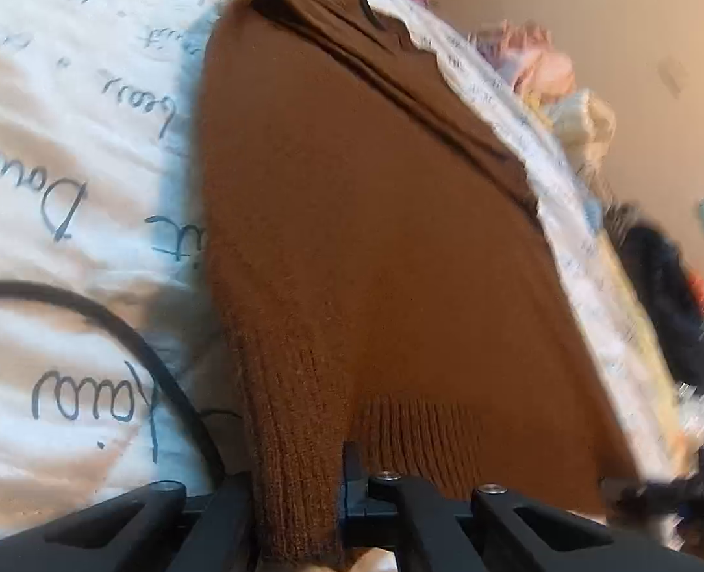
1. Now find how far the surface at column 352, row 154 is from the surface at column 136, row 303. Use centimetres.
16.2 cm.
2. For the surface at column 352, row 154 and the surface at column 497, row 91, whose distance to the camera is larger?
The surface at column 497, row 91.
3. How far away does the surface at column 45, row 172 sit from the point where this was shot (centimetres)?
11.8 cm.
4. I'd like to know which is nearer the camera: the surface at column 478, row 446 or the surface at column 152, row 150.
The surface at column 152, row 150.
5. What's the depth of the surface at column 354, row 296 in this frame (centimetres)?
18.9 cm.
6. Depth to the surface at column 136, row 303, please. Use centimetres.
12.2 cm.
